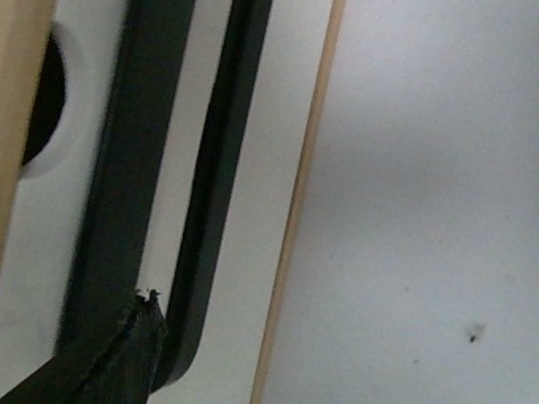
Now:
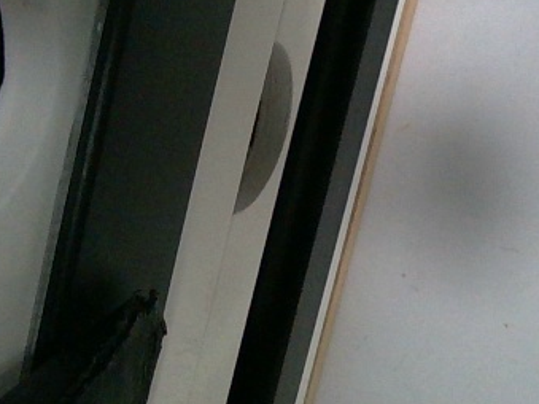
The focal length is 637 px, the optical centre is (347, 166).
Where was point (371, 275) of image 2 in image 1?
[308, 257]
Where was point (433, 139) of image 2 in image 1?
[349, 152]
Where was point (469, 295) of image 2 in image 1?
[380, 266]
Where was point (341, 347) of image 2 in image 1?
[288, 313]
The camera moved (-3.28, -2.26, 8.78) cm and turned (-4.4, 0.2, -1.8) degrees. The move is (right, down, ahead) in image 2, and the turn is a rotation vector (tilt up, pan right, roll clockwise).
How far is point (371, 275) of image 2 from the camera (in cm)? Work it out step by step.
In image 1: (308, 257)
Lens distortion: small
Corrected for the turn = (308, 257) rotated by (4.4, -0.2, 1.8) degrees = (304, 206)
Disparity in y = 206 - 275 = -69 px
Pixels from centre = 206 - 166 = 40 px
Depth = (focal length * move down - pixels from centre * move ahead) / disparity = (637 * (-2.26) - 40 * 8.78) / (-69) = (-1439.62 - 351.2) / (-69) = -1790.82 / (-69) = 26.0 cm
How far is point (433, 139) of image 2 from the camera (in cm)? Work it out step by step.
In image 1: (349, 152)
Lens distortion: small
Corrected for the turn = (349, 152) rotated by (4.4, -0.2, 1.8) degrees = (348, 103)
Disparity in x = 348 - 433 = -85 px
Pixels from centre = 348 - 347 = 1 px
Depth = (focal length * move right - pixels from centre * move ahead) / disparity = (637 * (-3.28) - 1 * 8.78) / (-85) = (-2089.36 - 8.78) / (-85) = -2098.14 / (-85) = 24.7 cm
